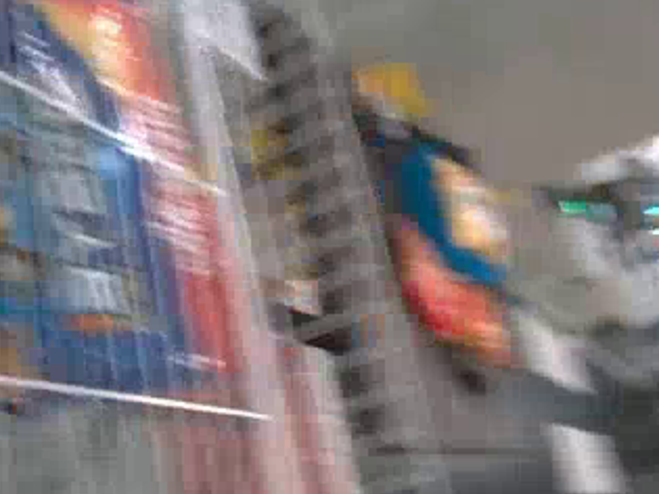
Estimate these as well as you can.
Operator: Depth to pixel (116, 348), please. In cm, please. Digits only.
Robot: 48.8
Operator: Depth to pixel (67, 237), please. In cm, please. Digits only.
Robot: 49.6
Operator: Depth to pixel (103, 84), please. In cm, please. Digits only.
Robot: 54.1
Operator: Depth to pixel (203, 248), please. In cm, please. Digits only.
Robot: 55.7
